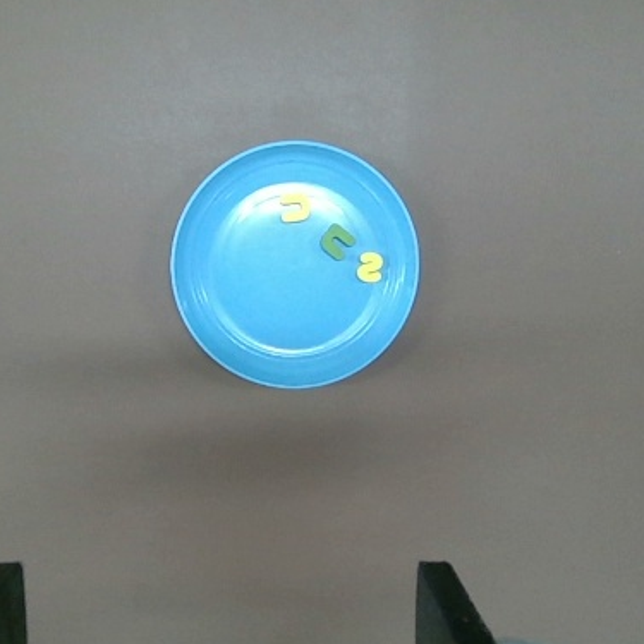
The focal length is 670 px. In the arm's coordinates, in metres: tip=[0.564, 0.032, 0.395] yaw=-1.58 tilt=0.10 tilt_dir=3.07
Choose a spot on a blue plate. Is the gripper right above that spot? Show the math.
Blue plate: pixel (260, 301)
Spot straight below the gripper: (255, 310)
Error right in the image ~ 0.004 m
Error up in the image ~ 0.007 m
Image right, in the arm's axes = (cos(yaw), sin(yaw)) = (cos(-1.58), sin(-1.58)) = (-0.009, -1.000)
Image up, in the arm's axes = (-sin(yaw), cos(yaw)) = (1.000, -0.009)
Move = error right * image right + error up * image up = 0.004 * (-0.009, -1.000) + 0.007 * (1.000, -0.009) = (0.007, -0.004) m
New position = tip + move = (0.564, 0.032) + (0.007, -0.004) = (0.571, 0.028) m
Distance to move = sqrt(0.007**2 + (-0.004)**2) = 0.008 m
Lined up (within 0.02 m)? 0.008 < 0.02, so yes
